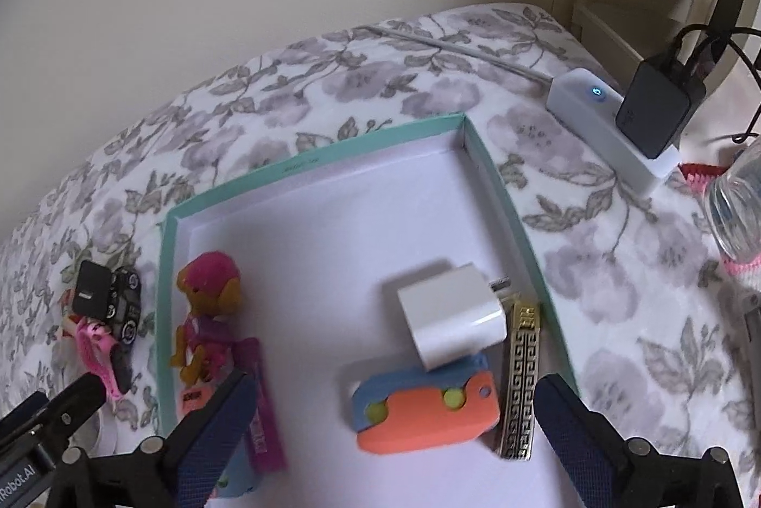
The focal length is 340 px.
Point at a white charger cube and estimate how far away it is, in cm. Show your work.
Pixel: (455, 323)
Edge pixels: (409, 331), (498, 298)
Apparent size = √((498 − 409)² + (331 − 298)²) = 95 px
True size ≈ 4.2 cm
Depth = focal length × true size / apparent size = 340 × 4.2 / 95 = 15.0 cm
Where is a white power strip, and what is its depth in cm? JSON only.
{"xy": [604, 127], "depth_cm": 18.9}
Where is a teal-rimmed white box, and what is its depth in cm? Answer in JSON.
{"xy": [327, 154], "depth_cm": 20.9}
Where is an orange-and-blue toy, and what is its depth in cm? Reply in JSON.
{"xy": [425, 415], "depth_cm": 14.6}
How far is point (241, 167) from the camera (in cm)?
25.1
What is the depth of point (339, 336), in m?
0.187
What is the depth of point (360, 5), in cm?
30.1
